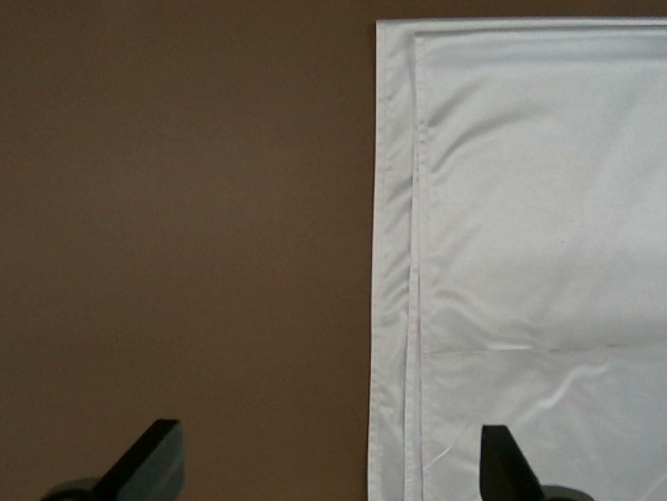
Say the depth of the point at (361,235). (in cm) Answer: It's about 57.8 centimetres away.
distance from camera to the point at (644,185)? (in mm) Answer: 543 millimetres.
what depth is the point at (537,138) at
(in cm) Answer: It's about 55.1 centimetres away.
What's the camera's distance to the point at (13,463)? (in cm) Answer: 63.4 centimetres or so.
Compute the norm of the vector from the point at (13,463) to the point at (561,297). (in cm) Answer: That's roughly 68.2 centimetres.
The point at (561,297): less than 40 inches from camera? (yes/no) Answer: yes
